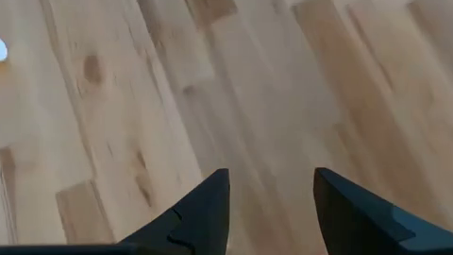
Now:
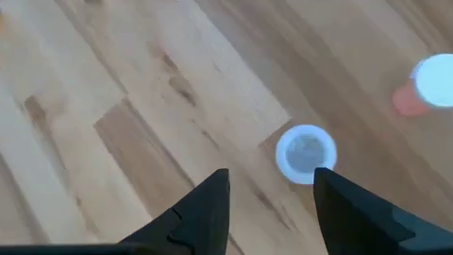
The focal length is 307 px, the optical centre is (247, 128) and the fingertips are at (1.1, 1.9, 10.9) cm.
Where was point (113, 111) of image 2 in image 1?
[78, 188]
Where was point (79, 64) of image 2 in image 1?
[61, 132]
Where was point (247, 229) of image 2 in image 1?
out of view
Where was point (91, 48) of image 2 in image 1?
[76, 121]
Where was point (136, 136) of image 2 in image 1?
[91, 218]
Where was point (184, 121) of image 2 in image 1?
[137, 218]
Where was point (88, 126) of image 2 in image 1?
[50, 192]
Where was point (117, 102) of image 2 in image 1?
[84, 180]
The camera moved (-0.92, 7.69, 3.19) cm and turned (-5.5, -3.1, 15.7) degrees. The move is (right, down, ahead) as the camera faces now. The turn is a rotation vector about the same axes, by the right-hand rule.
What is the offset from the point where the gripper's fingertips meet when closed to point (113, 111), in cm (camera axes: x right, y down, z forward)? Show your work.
In image 1: (78, 188)
Lens distortion: small
With the camera's turn undone = (78, 188) rotated by (5.5, 3.1, -15.7) degrees = (119, 196)
Disparity in y = 196 - 111 = 85 px
Pixels from centre = 196 - 128 = 68 px
Depth = (focal length * move down - pixels from centre * move ahead) / disparity = (307 * 7.69 - 68 * 3.19) / 85 = (2360.83 - 216.92) / 85 = 2143.91 / 85 = 25.2 cm
Right of the camera = (x - centre x) * depth / focal length = (113 - 247) * 25.2 / 307 = -11.0 cm
Down from the camera = (y - centre y) * depth / focal length = (111 - 128) * 25.2 / 307 = -1.4 cm
From the fingertips = (right, down, depth) - fingertips = (-11.0, -1.4, 25.2) - (1.1, 1.9, 10.9) = (-12.1, -3.3, 14.3) cm
Is that point where the fingertips would close? no
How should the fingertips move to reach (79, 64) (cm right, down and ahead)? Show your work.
In image 1: (61, 132)
Lens distortion: small
With the camera's turn undone = (61, 132) rotated by (5.5, 3.1, -15.7) degrees = (87, 150)
Disparity in y = 150 - 64 = 86 px
Pixels from centre = 150 - 128 = 22 px
Depth = (focal length * move down - pixels from centre * move ahead) / disparity = (307 * 7.69 - 22 * 3.19) / 86 = (2360.83 - 70.18) / 86 = 2290.65 / 86 = 26.6 cm
Right of the camera ~ -14.7 cm
Down from the camera ~ -5.6 cm
From the fingertips = (right, down, depth) - fingertips = (-14.7, -5.6, 26.6) - (1.1, 1.9, 10.9) = (-15.8, -7.5, 15.7) cm
Is that point where the fingertips would close? no
